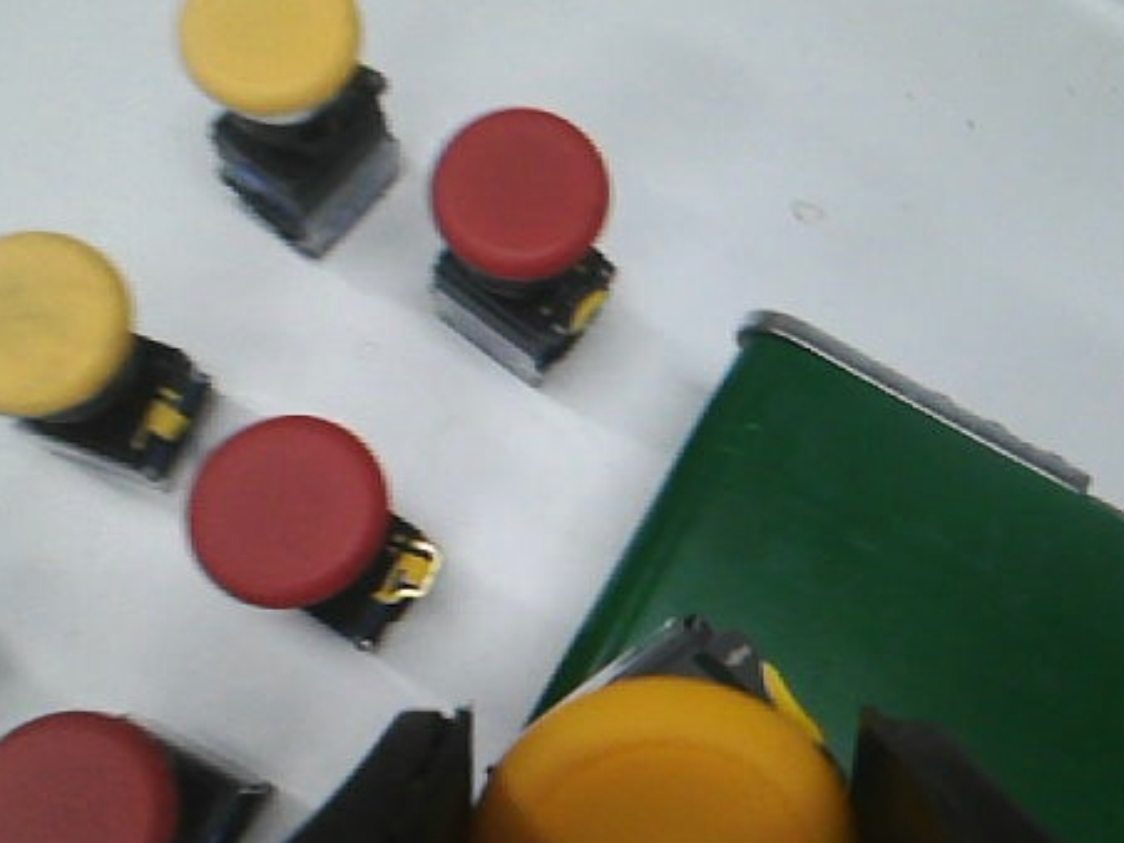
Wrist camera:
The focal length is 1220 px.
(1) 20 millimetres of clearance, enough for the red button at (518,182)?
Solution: no
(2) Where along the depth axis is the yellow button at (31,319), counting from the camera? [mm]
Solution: 236
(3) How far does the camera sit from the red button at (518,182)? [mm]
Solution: 252
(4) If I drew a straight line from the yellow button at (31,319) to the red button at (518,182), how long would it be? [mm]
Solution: 98
